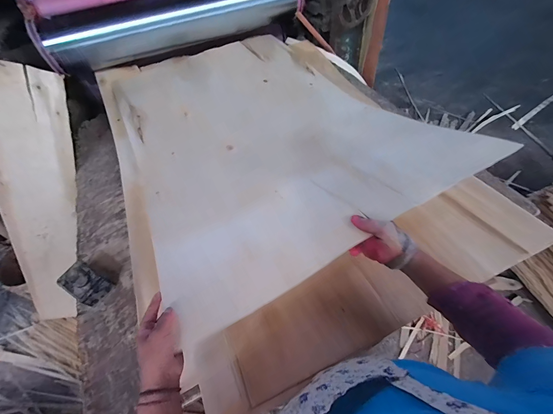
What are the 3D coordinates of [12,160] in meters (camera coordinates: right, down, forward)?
(-0.952, -0.168, 0.906)

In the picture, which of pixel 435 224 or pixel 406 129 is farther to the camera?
pixel 406 129

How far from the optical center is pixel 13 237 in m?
1.06

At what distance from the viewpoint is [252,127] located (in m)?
0.92

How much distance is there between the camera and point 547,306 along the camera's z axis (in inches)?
46.94

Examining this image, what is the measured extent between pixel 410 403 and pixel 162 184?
74.2 centimetres

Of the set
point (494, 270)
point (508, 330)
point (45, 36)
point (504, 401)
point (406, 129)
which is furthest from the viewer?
point (45, 36)

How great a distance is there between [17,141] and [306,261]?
109.8 cm

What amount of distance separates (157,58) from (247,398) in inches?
57.73

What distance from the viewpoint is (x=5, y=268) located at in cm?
124.4

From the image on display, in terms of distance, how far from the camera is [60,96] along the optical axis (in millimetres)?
833

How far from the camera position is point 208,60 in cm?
116.0

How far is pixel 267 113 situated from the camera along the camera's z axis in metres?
0.97

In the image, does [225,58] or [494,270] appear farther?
[225,58]

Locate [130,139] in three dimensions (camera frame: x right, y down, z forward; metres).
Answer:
(-0.545, -0.254, 0.940)

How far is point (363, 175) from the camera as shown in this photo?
58.8 cm

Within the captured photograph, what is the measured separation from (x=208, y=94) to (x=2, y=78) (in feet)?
2.06

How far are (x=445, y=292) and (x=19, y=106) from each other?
128.6 centimetres

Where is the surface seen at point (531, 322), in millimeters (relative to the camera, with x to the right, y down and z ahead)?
(361, 163, 354)

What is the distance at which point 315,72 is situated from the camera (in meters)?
1.13

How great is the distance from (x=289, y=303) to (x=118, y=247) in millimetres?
548

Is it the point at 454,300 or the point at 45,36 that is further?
the point at 45,36

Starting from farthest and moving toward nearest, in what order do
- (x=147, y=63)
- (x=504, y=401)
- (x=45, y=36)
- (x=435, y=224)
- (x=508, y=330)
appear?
(x=147, y=63) → (x=45, y=36) → (x=435, y=224) → (x=508, y=330) → (x=504, y=401)
